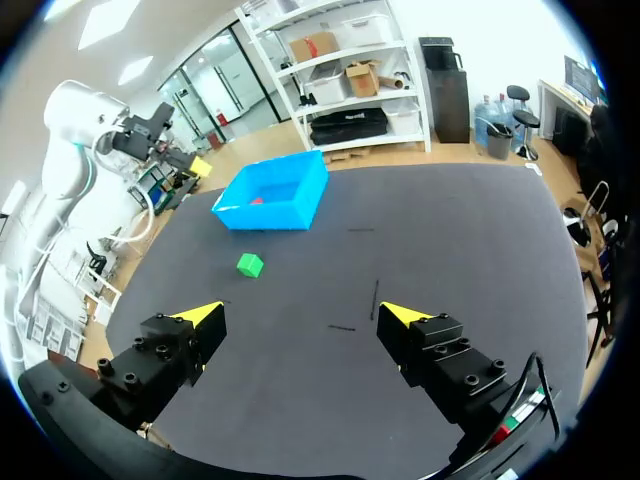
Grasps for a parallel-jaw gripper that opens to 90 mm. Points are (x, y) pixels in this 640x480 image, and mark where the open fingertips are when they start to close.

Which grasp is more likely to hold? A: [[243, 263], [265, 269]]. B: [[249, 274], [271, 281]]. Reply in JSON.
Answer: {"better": "A", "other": "finger_hits_object"}

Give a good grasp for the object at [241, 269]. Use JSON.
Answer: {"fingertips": [[242, 285], [262, 251]]}

